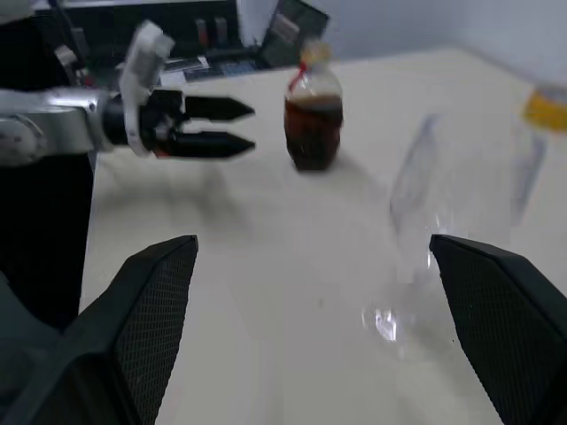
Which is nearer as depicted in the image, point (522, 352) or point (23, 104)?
point (522, 352)

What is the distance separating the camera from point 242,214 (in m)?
0.390

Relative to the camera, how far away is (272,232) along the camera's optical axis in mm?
368

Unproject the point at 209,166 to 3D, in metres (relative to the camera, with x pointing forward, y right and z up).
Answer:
(0.464, -0.093, 0.059)

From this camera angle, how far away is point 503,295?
71 mm

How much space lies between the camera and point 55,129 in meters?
0.325

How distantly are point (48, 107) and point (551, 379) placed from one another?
392 millimetres

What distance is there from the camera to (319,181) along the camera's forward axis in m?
0.438

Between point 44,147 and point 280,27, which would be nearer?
point 44,147

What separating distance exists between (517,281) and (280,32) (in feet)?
3.780

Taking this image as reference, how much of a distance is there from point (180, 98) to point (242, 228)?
0.488 feet

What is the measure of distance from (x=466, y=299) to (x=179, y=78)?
3.575 feet

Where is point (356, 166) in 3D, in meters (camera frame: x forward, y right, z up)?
(0.463, 0.102, 0.059)

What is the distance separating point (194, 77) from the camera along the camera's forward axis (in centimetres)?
103.6

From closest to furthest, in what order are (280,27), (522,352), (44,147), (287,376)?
(522,352)
(287,376)
(44,147)
(280,27)

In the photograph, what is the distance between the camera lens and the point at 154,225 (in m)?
0.379

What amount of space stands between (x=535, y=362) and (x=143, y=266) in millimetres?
77

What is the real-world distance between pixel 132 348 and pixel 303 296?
0.256 metres

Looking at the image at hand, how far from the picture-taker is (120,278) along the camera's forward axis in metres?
0.070

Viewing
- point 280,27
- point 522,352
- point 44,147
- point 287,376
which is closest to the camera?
point 522,352

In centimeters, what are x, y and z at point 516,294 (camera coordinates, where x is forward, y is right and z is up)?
(6.7, 4.6, -1.6)

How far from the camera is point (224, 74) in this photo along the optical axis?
1048 mm

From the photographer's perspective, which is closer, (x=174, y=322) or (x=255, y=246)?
(x=174, y=322)
